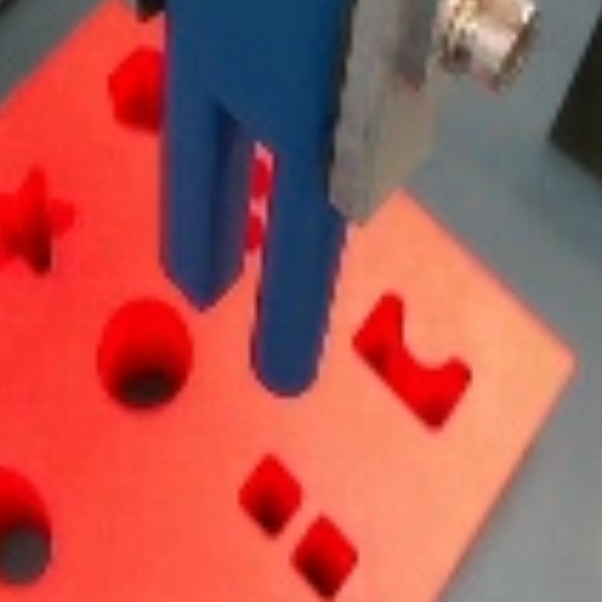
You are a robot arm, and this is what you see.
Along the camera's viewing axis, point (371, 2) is 0.115 m out.
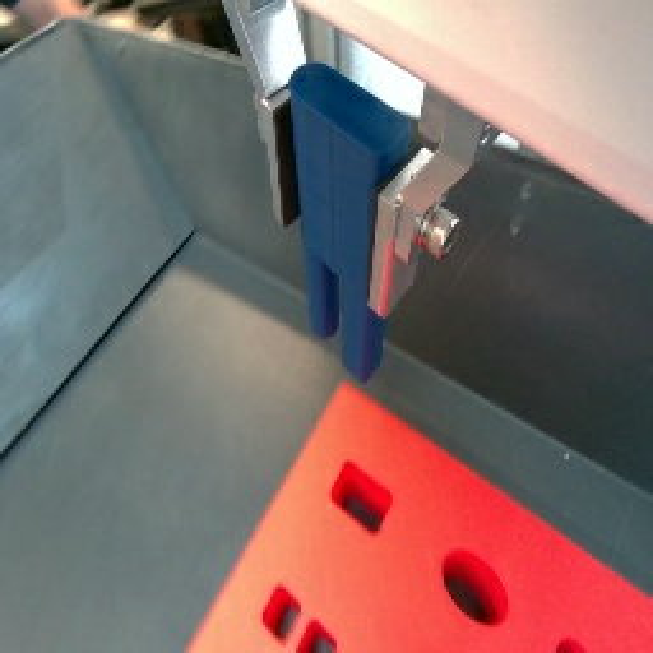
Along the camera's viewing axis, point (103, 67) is 0.424 m out.
